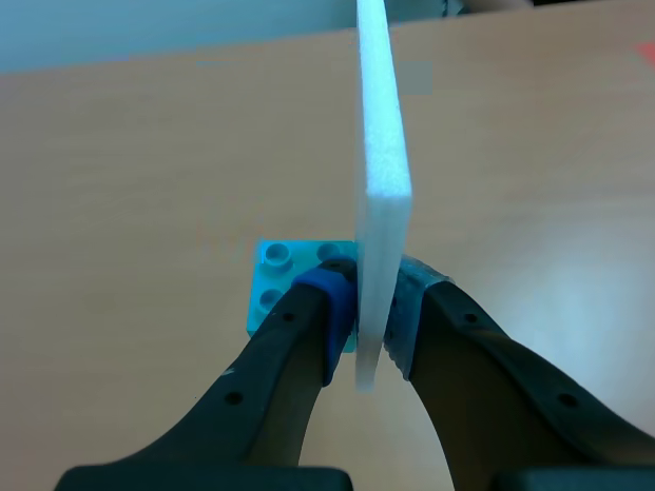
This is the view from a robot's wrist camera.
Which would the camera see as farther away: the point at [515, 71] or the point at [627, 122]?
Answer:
The point at [515, 71]
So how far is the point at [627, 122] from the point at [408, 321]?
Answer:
26.8 cm
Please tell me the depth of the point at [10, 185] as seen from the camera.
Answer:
31.6 cm
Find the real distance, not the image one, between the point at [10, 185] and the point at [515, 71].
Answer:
39.7 cm
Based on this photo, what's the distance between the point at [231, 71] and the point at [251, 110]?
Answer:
6.9 cm
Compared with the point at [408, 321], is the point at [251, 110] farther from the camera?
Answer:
Yes
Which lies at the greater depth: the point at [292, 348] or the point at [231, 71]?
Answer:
The point at [231, 71]
